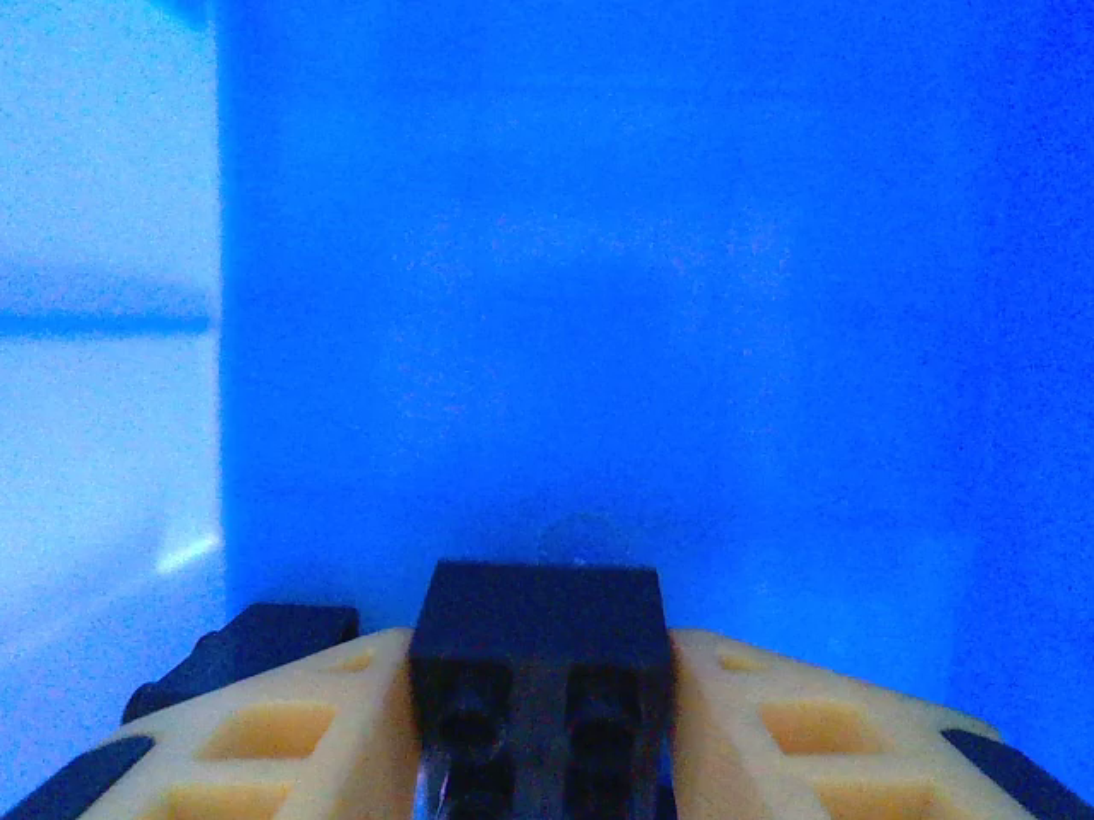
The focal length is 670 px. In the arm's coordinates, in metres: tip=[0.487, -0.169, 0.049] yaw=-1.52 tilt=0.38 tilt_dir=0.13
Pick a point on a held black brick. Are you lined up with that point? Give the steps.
Held black brick: at (539, 624)
Where the gripper would land: (543, 665)
Offset right in the image: about 0.000 m
Offset up in the image: about 0.011 m
Image right, in the arm's axes = (cos(yaw), sin(yaw)) = (cos(-1.52), sin(-1.52)) = (0.051, -0.999)
Image up, in the arm's axes = (-sin(yaw), cos(yaw)) = (0.999, 0.051)
Move = offset right * image right + offset up * image up = 0.000 * (0.051, -0.999) + 0.011 * (0.999, 0.051) = (0.011, 0.001) m
Target = tip + move = (0.487, -0.169) + (0.011, 0.001) = (0.498, -0.168) m
Length of the move = sqrt(0.011^2 + 0.001^2) = 0.011 m
Lined up (within 0.02 m)? 0.011 < 0.02, so yes
